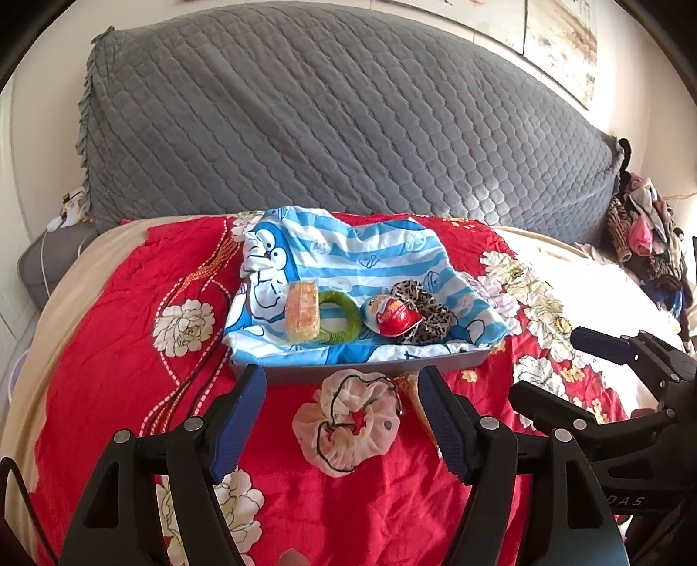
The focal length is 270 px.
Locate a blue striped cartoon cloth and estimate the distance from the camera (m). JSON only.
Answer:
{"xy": [366, 257], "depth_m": 0.419}

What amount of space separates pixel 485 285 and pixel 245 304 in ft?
1.267

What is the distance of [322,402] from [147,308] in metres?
0.274

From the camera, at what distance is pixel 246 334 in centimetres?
25.9

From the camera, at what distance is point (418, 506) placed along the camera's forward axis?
0.184m

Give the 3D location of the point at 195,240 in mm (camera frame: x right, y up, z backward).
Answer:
(-271, 105, -430)

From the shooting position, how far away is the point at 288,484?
19.7 centimetres

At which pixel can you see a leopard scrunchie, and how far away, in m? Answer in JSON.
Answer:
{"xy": [427, 315], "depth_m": 0.341}

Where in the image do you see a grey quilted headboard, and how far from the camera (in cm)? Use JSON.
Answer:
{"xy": [349, 131], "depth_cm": 54.1}

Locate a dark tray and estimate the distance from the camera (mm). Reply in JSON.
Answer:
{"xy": [462, 360], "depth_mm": 292}

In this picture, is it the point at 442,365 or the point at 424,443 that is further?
the point at 442,365

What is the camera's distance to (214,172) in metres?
0.527

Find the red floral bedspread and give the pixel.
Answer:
[109,348]

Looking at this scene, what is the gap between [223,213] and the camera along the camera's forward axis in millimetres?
587

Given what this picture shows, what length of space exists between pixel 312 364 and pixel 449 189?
63.5 centimetres

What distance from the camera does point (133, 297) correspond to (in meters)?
0.303

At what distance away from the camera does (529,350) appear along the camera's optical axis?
312mm

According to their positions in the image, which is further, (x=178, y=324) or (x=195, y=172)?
(x=195, y=172)

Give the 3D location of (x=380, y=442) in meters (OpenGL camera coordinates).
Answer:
(0.031, -0.123, -0.205)

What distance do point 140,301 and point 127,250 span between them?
7.45 inches

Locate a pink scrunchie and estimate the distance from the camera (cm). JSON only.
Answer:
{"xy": [349, 427], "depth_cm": 21.8}

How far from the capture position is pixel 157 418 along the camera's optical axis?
20.8cm

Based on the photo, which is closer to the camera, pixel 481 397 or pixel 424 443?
pixel 424 443
